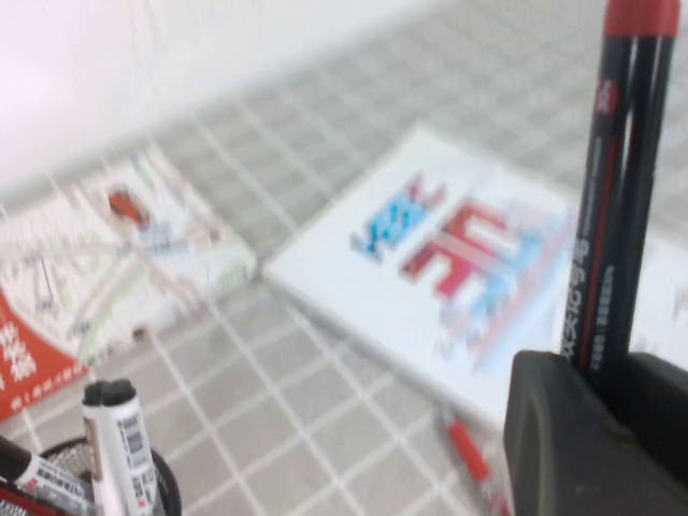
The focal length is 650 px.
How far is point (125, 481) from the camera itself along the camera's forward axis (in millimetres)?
302

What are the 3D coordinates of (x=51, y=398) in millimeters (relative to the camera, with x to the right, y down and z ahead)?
(-198, 91, 456)

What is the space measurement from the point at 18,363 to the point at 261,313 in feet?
0.566

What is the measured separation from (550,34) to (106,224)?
0.522 meters

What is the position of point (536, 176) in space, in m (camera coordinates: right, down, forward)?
(0.177, -0.080, 0.578)

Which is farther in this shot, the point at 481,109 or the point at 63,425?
the point at 481,109

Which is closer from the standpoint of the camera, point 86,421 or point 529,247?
point 86,421

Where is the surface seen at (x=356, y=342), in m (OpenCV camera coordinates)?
(0.014, 0.054, 0.469)

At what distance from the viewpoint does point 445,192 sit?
57.0 centimetres

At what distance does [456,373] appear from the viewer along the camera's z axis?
0.446 meters

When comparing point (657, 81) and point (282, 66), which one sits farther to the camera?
point (282, 66)

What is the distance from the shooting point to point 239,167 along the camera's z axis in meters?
0.616

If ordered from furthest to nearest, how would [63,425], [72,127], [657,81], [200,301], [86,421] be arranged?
[72,127]
[200,301]
[63,425]
[86,421]
[657,81]

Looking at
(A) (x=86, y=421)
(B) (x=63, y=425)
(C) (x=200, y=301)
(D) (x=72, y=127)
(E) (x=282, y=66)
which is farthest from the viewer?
(E) (x=282, y=66)

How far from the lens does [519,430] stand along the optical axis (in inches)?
4.25

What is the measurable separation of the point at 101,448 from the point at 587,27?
687 millimetres

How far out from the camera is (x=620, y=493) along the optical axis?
0.225 ft

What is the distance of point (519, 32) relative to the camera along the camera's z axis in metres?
0.745

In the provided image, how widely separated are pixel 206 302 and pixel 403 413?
17.4 centimetres

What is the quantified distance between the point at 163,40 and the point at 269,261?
241mm

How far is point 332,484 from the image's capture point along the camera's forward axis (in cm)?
40.2

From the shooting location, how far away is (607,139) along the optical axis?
9.7 cm

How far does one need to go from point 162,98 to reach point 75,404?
32.1 centimetres
